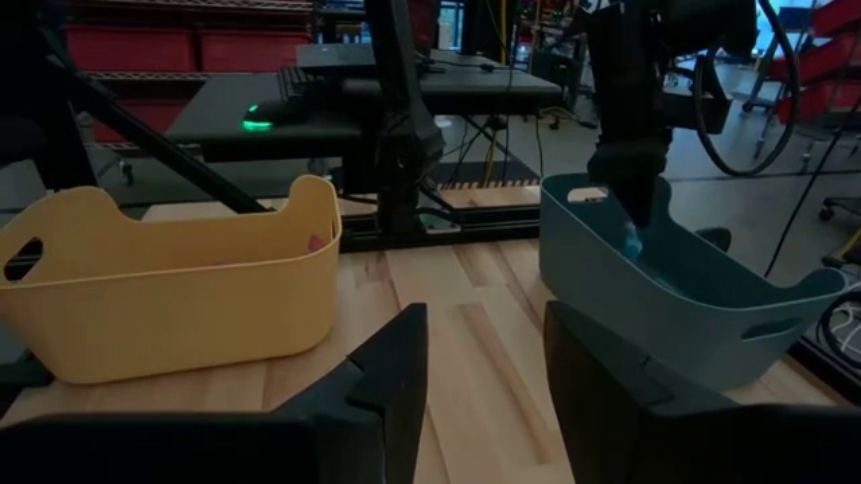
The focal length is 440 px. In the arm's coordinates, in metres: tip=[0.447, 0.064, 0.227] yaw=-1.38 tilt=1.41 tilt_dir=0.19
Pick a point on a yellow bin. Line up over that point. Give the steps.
Yellow bin: pixel (148, 297)
Going straight down, the gripper lands: below the image
Gap right in the image: about -0.226 m
Gap up in the image: about 0.179 m
Image right, in the arm's axes = (cos(yaw), sin(yaw)) = (cos(-1.38), sin(-1.38)) = (0.190, -0.982)
Image up, in the arm's axes = (-sin(yaw), cos(yaw)) = (0.982, 0.190)
Move = gap right * image right + gap up * image up = -0.226 * (0.190, -0.982) + 0.179 * (0.982, 0.190) = (0.133, 0.256) m
Target = tip + move = (0.447, 0.064) + (0.133, 0.256) = (0.580, 0.320) m
Length of the move = sqrt(0.133^2 + 0.256^2) = 0.288 m
Lined up before moving (within 0.02 m)? 0.288 >= 0.02, so no
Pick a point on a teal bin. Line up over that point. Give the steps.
Teal bin: pixel (697, 309)
Going straight down, the gripper lands: below the image
Gap right in the image: about 0.189 m
Gap up in the image: about 0.176 m
Image right, in the arm's axes = (cos(yaw), sin(yaw)) = (cos(-1.38), sin(-1.38)) = (0.190, -0.982)
Image up, in the arm's axes = (-sin(yaw), cos(yaw)) = (0.982, 0.190)
Move = gap right * image right + gap up * image up = 0.189 * (0.190, -0.982) + 0.176 * (0.982, 0.190) = (0.209, -0.152) m
Target = tip + move = (0.447, 0.064) + (0.209, -0.152) = (0.656, -0.088) m
Length of the move = sqrt(0.209^2 + (-0.152)^2) = 0.258 m
Lined up before moving (within 0.02 m)? 0.258 >= 0.02, so no
